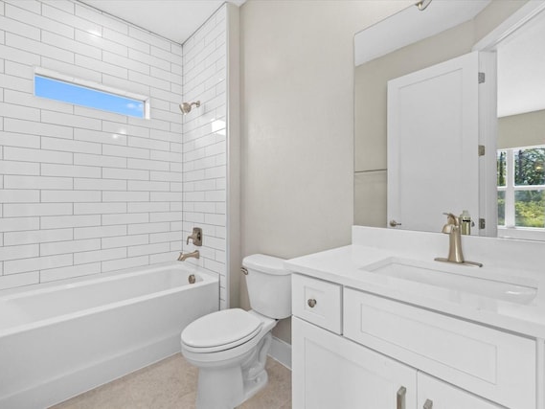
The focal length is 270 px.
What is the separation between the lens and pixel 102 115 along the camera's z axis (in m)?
2.34

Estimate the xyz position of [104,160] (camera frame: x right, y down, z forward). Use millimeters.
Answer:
(-1483, -388, 2361)

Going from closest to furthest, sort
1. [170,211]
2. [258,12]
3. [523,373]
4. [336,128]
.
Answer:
[523,373] → [336,128] → [258,12] → [170,211]

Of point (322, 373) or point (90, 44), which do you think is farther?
point (90, 44)

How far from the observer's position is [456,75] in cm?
117

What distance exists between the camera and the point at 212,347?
1.38 metres

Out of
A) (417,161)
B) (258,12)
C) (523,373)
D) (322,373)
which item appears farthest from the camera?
(258,12)

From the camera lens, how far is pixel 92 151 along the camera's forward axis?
7.53 ft

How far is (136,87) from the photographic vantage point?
2.55 meters

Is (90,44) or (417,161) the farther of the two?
(90,44)

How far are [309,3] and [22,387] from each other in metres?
2.78

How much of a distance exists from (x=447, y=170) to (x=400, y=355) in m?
0.81

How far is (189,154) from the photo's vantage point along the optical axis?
2769 mm

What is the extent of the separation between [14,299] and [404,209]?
2.59 m

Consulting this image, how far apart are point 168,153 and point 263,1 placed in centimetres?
159

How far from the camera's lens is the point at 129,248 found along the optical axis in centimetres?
251

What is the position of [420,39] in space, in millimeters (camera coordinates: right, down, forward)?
(688, -767, 1298)

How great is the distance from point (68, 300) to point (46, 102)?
5.12ft

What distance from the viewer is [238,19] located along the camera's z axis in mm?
2304

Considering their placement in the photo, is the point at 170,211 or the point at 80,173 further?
the point at 170,211

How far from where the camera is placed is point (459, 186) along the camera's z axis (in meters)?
1.18

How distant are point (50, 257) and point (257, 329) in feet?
5.82

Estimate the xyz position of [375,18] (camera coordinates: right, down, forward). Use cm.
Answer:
(54, -97, 145)
